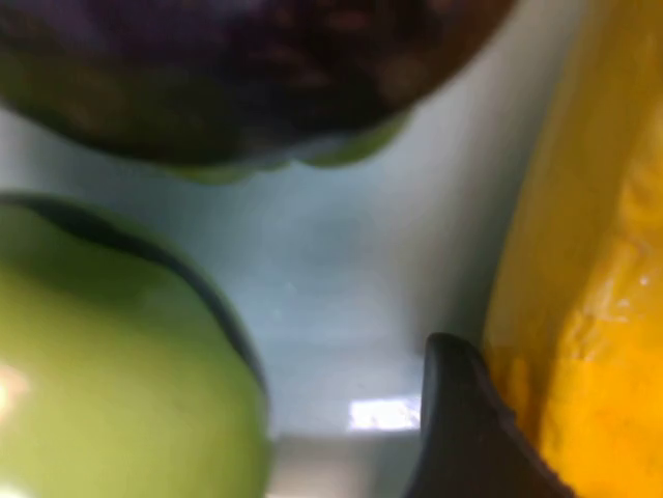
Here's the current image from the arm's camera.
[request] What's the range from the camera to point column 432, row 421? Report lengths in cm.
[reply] 8.1cm
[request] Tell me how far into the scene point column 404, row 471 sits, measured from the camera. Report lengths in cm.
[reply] 14.3cm
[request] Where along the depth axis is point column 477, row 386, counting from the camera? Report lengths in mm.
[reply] 91mm
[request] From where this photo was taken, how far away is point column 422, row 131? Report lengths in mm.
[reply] 105mm
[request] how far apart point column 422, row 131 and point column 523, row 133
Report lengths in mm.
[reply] 17mm
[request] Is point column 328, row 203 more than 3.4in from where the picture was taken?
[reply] Yes
